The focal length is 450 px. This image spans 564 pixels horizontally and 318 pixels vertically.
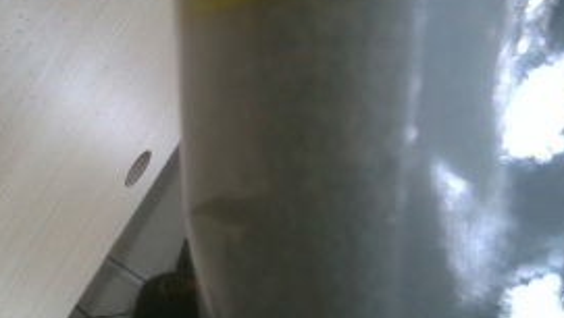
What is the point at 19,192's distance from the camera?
32.4cm

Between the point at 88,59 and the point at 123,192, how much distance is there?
9.63 inches

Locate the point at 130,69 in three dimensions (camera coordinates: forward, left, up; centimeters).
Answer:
(38.7, 13.1, 7.7)

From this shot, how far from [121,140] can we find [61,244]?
0.402ft

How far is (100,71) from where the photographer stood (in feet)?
1.13

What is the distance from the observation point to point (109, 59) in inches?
13.65

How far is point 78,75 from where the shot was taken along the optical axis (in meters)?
0.32

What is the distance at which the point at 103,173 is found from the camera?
17.56 inches

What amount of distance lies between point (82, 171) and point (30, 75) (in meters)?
0.15

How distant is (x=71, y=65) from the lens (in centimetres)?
30.5

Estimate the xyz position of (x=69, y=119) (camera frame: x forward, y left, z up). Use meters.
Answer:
(0.338, 0.162, 0.030)

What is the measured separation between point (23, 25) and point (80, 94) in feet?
0.30

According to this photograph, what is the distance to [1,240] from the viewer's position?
1.099 ft

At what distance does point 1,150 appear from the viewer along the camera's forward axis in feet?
0.92

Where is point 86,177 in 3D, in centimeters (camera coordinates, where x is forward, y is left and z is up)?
(41.5, 18.5, -1.8)

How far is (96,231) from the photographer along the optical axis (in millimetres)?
517

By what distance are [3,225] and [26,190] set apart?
31 millimetres

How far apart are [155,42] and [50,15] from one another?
14.7cm
